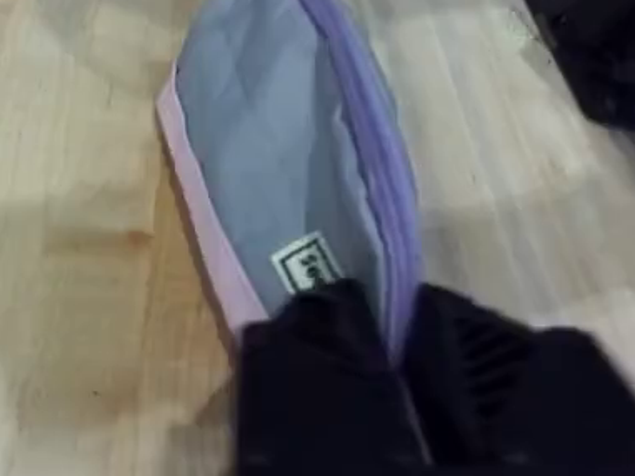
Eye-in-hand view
Operator: how much deeper in the frame is pixel <215, 395> than pixel <379, 300>
(in centimetres) No need to be exact.
Robot: 5 cm
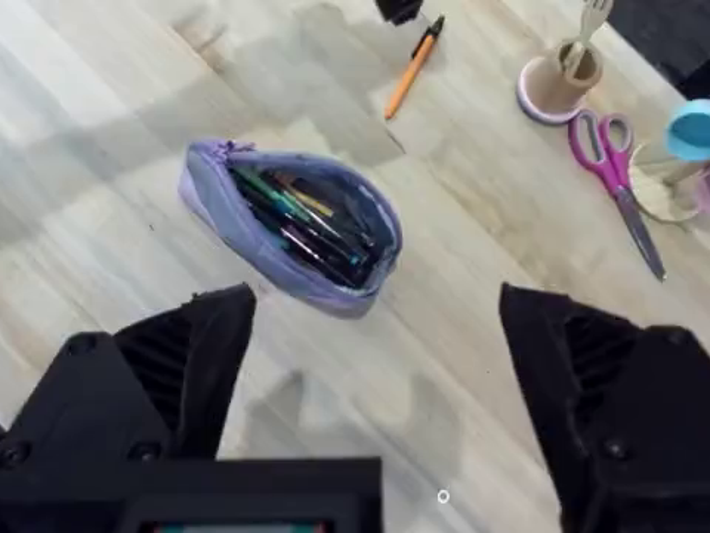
Operator: how much deeper in the frame is pixel <552, 247> than pixel <104, 468>
(in centimetres) No need to be exact.
Robot: 47 cm
